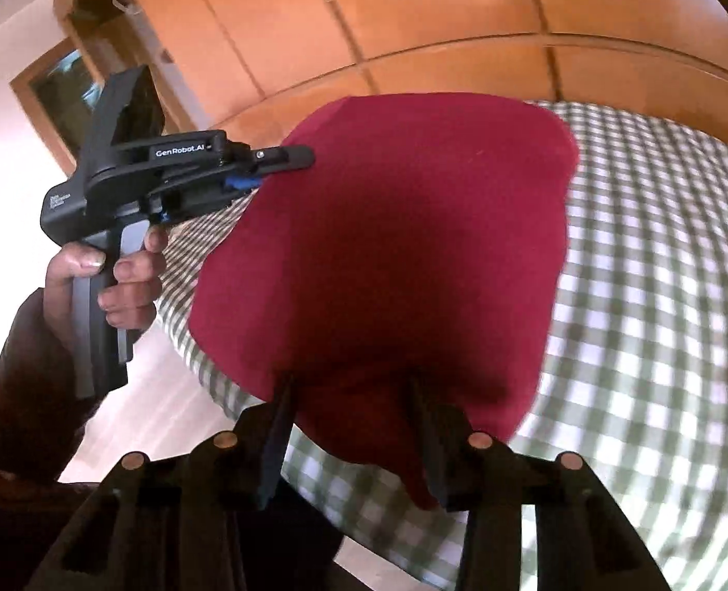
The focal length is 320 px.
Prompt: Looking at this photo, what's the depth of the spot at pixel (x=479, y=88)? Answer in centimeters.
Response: 47.8 centimeters

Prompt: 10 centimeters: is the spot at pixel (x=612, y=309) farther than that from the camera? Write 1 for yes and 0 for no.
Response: 1

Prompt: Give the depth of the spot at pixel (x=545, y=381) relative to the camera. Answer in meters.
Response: 0.168 meters

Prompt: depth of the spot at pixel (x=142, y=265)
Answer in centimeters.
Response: 15.9 centimeters

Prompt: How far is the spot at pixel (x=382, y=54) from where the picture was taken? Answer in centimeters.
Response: 52.2 centimeters

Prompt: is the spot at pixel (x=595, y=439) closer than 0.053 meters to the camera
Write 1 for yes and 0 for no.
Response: 0

